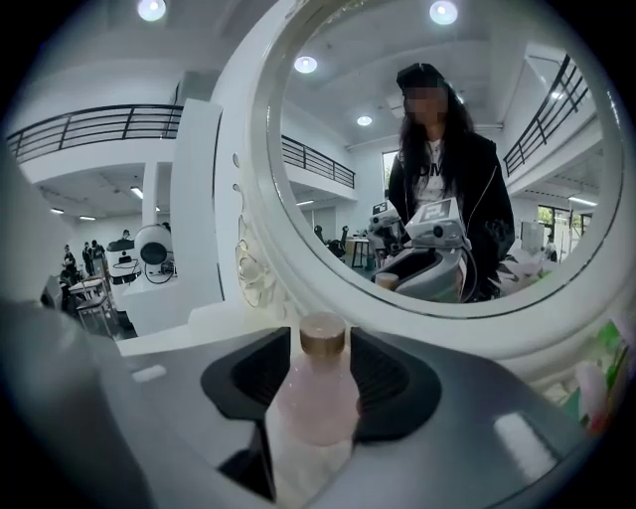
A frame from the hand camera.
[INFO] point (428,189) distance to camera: 0.429 meters
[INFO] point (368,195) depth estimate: 4.882 meters
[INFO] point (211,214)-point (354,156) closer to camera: Point (211,214)
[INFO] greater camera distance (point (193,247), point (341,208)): Point (341,208)
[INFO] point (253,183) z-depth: 0.197 meters
